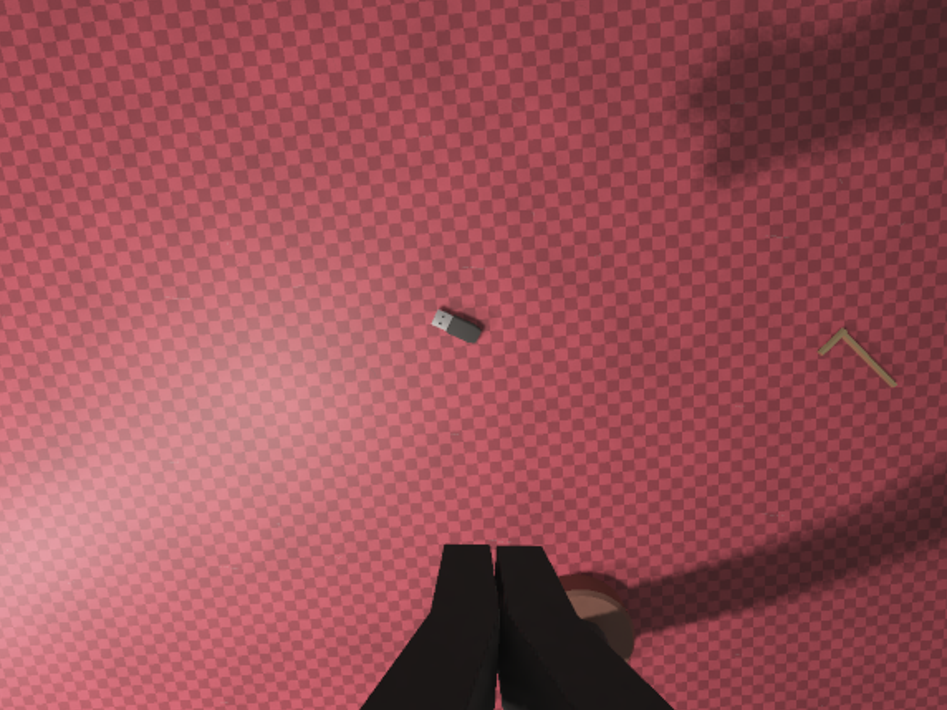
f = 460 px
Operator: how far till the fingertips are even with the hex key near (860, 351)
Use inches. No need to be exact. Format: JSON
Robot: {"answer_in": 10}
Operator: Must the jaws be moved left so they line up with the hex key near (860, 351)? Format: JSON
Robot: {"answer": false}
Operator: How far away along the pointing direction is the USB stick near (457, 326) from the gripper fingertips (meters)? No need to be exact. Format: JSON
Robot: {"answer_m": 0.25}
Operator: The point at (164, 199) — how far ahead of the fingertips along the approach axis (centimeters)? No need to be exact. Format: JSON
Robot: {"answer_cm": 26}
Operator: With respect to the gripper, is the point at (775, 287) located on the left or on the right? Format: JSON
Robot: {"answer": "right"}
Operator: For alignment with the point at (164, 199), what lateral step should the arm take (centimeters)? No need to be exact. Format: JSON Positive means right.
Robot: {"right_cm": -20}
